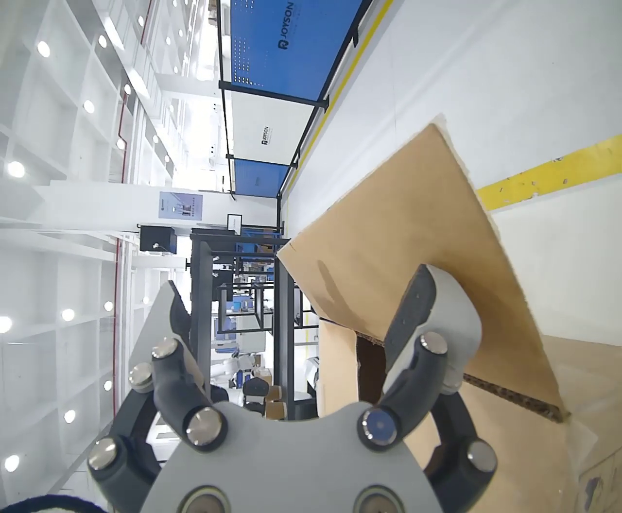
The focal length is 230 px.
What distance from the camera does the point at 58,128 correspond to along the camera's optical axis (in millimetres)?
2834

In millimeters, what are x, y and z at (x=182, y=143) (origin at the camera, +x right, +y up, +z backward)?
(-2808, 2580, -5103)

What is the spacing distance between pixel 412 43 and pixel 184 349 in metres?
1.883

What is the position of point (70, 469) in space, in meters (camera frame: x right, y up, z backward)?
(-3.396, -2.984, -2.948)

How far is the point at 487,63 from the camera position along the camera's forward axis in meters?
0.855

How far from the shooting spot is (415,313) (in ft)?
0.266

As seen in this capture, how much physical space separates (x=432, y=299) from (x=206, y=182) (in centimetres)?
575.9

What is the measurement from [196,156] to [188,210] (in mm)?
2467

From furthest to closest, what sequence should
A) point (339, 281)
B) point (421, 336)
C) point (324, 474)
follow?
point (339, 281), point (421, 336), point (324, 474)

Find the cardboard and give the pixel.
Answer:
(414, 233)

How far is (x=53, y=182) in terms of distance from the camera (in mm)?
2844

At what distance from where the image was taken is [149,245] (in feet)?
11.189

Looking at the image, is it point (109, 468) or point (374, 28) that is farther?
point (374, 28)

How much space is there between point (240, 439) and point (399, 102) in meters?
1.747

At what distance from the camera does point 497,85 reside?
2.678ft

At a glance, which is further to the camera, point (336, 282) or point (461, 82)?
point (461, 82)

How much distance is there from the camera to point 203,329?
83.8cm

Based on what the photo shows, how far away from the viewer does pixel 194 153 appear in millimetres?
5070
